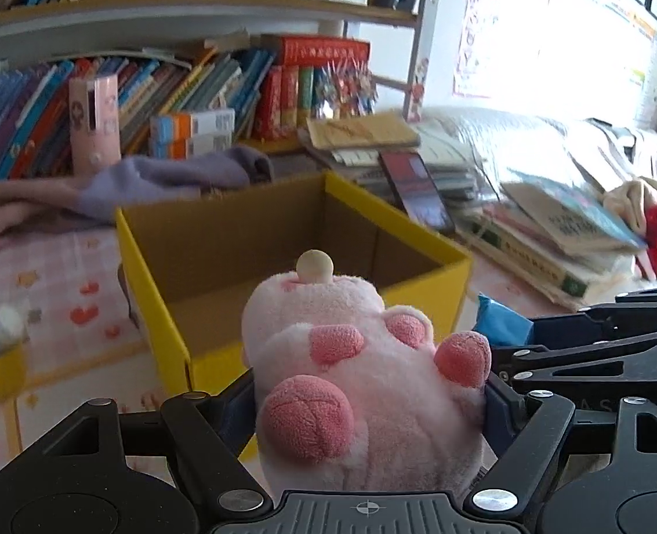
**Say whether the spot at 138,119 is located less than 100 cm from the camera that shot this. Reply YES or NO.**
YES.

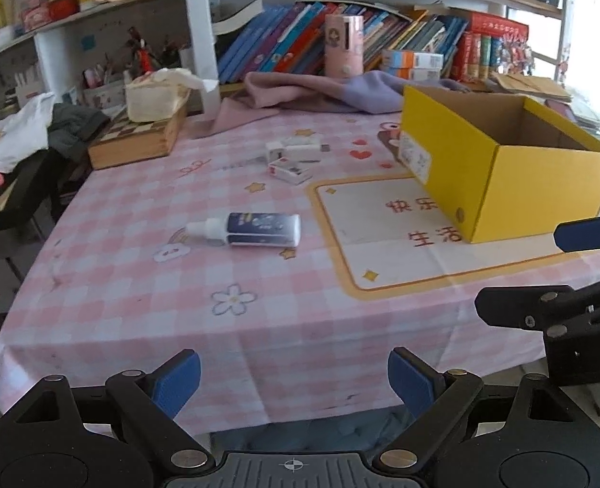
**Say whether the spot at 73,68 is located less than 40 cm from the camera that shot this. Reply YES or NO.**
NO.

